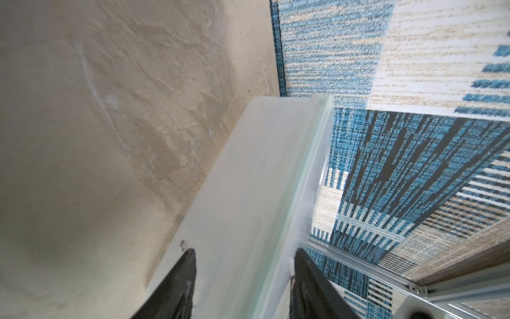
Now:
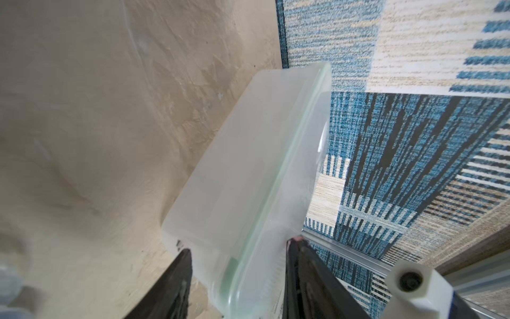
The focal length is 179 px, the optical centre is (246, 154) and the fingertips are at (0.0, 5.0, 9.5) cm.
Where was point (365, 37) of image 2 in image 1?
[367, 55]
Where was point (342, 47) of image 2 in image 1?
[342, 64]
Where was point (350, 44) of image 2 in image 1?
[351, 61]
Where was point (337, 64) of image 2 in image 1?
[336, 80]
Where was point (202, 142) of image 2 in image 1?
[191, 186]
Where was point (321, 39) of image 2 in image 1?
[320, 55]
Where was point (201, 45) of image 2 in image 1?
[187, 83]
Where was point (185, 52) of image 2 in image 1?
[168, 95]
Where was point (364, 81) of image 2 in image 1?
[365, 98]
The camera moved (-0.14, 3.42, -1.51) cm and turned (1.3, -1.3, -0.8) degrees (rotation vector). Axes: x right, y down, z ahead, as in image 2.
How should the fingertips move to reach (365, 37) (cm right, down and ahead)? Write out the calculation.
Same point in image 1: (367, 55)
Lens distortion: small
Corrected for the turn = (367, 55) rotated by (-1.3, 1.3, 0.8) degrees = (373, 60)
Disparity in y = 60 − 37 = 23 px
Pixels from centre = 60 − 154 = -94 px
Depth = (focal length × move down − pixels from centre × move ahead) / disparity = (179 × 3.42 − (-94) × (-1.51)) / 23 = (612.18 − 141.94) / 23 = 470.24 / 23 = 20.4 cm
Right of the camera ≈ 13.6 cm
Down from the camera ≈ -12.5 cm
From the fingertips = (right, down, depth) − fingertips = (13.6, -12.5, 20.4) − (0.0, 5.0, 9.5) = (13.6, -17.5, 10.9) cm
Would the fingertips close on that exact spot? no
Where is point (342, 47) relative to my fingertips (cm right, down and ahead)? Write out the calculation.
Same point in image 1: (342, 64)
Lens distortion: small
Corrected for the turn = (342, 64) rotated by (-1.3, 1.3, 0.8) degrees = (347, 69)
Disparity in y = 69 − 47 = 22 px
Pixels from centre = 69 − 154 = -85 px
Depth = (focal length × move down − pixels from centre × move ahead) / disparity = (179 × 3.42 − (-85) × (-1.51)) / 22 = (612.18 − 128.35) / 22 = 483.83 / 22 = 22.0 cm
Right of the camera ≈ 11.9 cm
Down from the camera ≈ -12.4 cm
From the fingertips = (right, down, depth) − fingertips = (11.9, -12.4, 22.0) − (0.0, 5.0, 9.5) = (11.9, -17.4, 12.5) cm
Would the fingertips close on that exact spot? no
